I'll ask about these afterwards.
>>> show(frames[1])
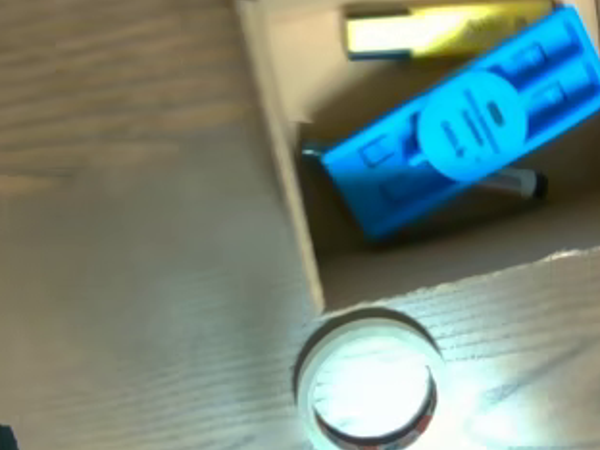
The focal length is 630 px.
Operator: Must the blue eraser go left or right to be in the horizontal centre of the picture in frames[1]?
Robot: left
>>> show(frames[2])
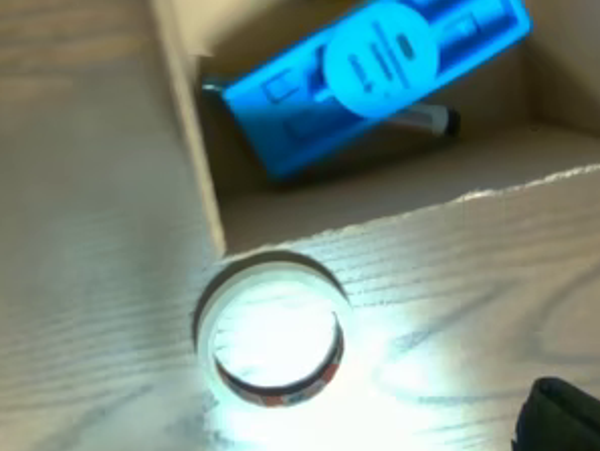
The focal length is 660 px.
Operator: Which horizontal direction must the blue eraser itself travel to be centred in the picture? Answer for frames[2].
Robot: left
